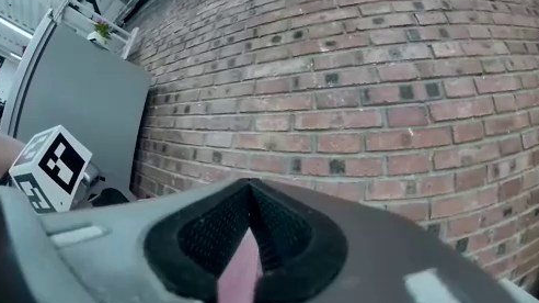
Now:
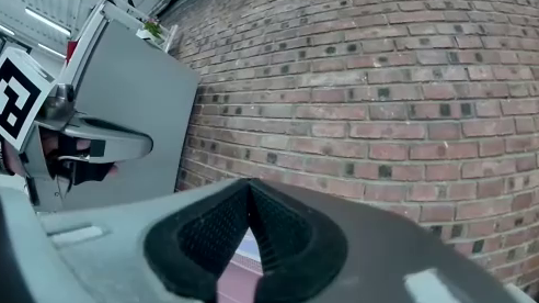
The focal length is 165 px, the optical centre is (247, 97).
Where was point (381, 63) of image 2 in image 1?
[329, 47]
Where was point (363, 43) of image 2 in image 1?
[309, 28]
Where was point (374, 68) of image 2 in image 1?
[321, 53]
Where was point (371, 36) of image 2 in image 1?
[319, 21]
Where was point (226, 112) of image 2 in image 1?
[176, 112]
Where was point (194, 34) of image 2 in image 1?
[154, 36]
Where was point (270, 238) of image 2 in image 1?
on the gripper
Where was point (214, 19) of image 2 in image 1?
[172, 19]
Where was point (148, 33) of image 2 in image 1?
[96, 34]
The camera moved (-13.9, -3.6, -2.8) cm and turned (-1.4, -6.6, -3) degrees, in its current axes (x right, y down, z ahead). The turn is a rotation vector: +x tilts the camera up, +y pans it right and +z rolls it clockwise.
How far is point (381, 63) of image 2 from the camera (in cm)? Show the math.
Same point in image 1: (329, 47)
Lens distortion: too large to triangulate
Depth by eye ≈ 46.4 cm
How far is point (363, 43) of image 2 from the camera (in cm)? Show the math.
Same point in image 1: (309, 28)
Lens distortion: too large to triangulate
Depth by eye ≈ 51.9 cm
